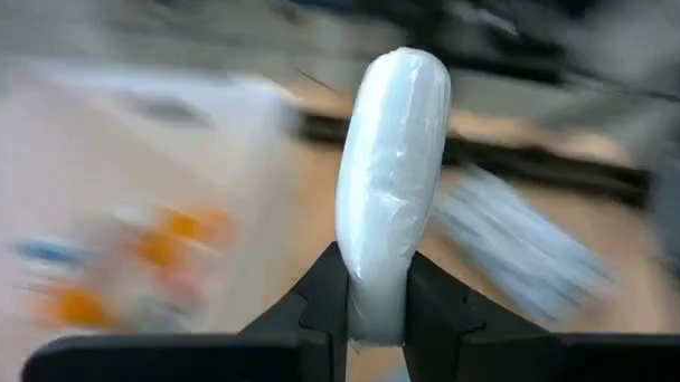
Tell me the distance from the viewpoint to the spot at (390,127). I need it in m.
I'd estimate 0.091 m.
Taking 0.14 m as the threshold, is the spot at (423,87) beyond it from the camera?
no
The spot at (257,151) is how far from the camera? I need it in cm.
Its depth is about 41.5 cm.
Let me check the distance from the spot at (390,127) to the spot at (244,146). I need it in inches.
I'd say 13.5 in.
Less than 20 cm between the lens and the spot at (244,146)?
no
